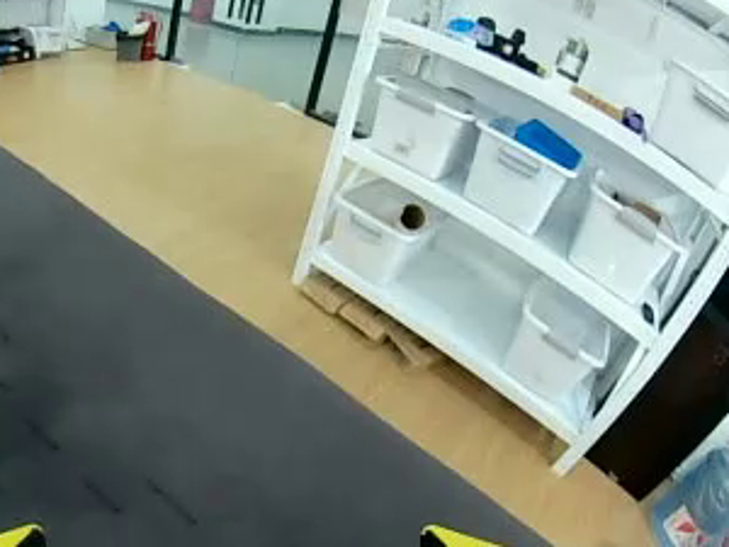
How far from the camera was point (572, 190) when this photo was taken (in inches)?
62.27

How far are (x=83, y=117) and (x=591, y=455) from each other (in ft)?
9.231

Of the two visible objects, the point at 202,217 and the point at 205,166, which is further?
the point at 205,166

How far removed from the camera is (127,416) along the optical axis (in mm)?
336

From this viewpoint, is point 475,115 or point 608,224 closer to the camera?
point 608,224

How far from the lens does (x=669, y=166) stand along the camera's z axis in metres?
1.097

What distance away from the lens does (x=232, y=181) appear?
2247 millimetres

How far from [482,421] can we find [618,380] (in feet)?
1.486

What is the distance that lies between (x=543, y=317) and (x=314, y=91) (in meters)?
2.417

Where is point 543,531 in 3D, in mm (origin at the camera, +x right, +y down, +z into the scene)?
(534, 681, 1249)

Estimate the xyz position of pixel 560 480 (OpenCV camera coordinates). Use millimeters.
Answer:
(635, 601, 1426)

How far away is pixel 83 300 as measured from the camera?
0.419 m

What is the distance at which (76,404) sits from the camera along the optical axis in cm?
32.7

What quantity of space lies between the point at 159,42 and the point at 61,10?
833 mm

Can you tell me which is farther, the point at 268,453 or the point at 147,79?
the point at 147,79

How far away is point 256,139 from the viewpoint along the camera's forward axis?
8.960ft

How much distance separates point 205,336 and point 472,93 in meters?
1.529

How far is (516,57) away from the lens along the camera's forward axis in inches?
55.25

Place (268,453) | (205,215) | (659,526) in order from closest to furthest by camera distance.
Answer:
(268,453), (659,526), (205,215)

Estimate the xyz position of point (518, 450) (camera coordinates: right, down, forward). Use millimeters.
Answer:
(496, 521, 1477)

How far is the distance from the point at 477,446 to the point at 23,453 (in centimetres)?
134.5

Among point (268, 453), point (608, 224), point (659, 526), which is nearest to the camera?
point (268, 453)

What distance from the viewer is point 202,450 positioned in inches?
13.26
